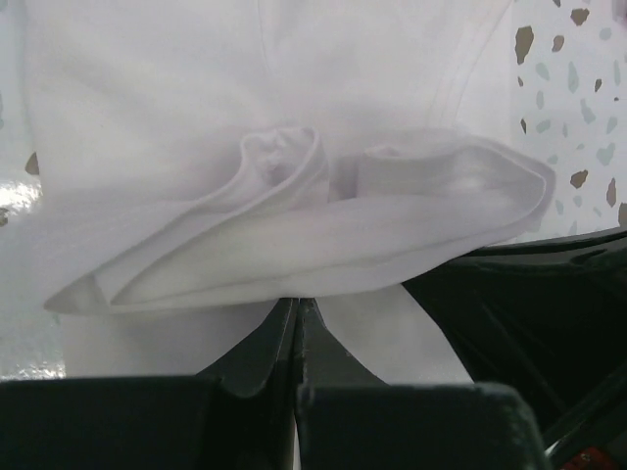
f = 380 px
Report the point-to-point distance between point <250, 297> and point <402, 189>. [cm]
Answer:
8.2 centimetres.
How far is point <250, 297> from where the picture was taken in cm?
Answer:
13.6 centimetres.
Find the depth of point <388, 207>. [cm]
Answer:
16.4 centimetres.
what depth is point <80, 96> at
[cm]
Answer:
13.7 centimetres.
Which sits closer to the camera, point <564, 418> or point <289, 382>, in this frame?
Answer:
Point <289, 382>.
